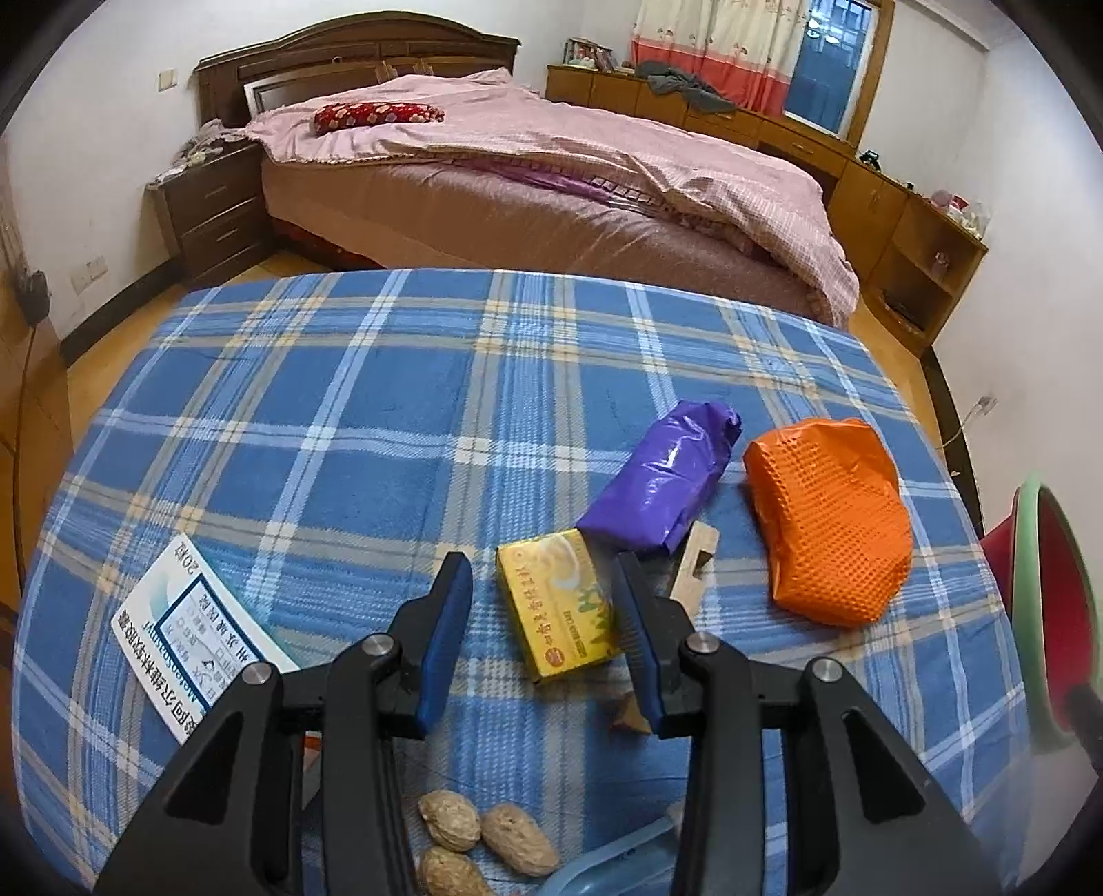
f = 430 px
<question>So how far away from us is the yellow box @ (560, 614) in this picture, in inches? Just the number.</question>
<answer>4.4</answer>
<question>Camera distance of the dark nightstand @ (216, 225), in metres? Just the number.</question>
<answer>1.023</answer>
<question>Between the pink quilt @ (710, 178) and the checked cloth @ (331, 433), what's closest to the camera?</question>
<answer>checked cloth</answer>
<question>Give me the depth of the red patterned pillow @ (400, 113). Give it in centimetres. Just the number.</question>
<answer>93.9</answer>
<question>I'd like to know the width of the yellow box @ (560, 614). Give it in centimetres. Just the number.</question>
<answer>2.6</answer>
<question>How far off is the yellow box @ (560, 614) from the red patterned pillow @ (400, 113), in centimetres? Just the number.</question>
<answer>145.7</answer>
